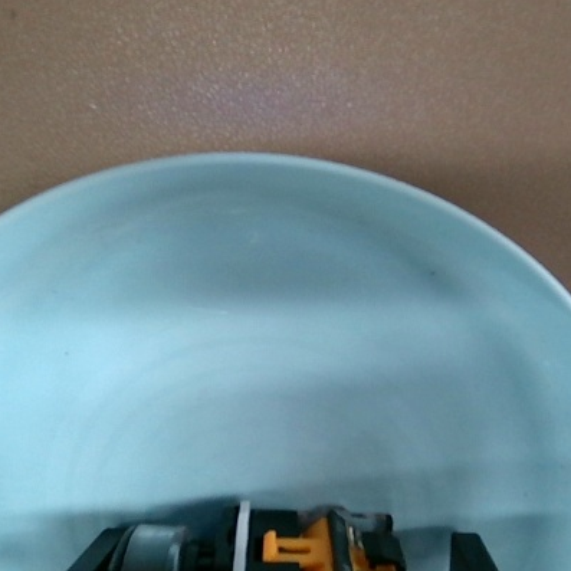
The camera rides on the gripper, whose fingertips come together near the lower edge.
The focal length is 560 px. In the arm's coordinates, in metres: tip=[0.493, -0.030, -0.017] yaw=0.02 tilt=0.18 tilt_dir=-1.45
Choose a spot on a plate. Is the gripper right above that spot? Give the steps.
Plate: pixel (184, 335)
Where the gripper would land: (297, 547)
Gap right in the image: about -0.023 m
Gap up in the image: about 0.070 m
Image right, in the arm's axes = (cos(yaw), sin(yaw)) = (cos(0.02), sin(0.02)) = (1.000, 0.020)
Image up, in the arm's axes = (-sin(yaw), cos(yaw)) = (-0.020, 1.000)
Move = gap right * image right + gap up * image up = -0.023 * (1.000, 0.020) + 0.070 * (-0.020, 1.000) = (-0.024, 0.070) m
Target = tip + move = (0.493, -0.030) + (-0.024, 0.070) = (0.469, 0.040) m
Length of the move = sqrt((-0.024)^2 + 0.070^2) = 0.074 m
Lined up (within 0.02 m)? 0.074 >= 0.02, so no
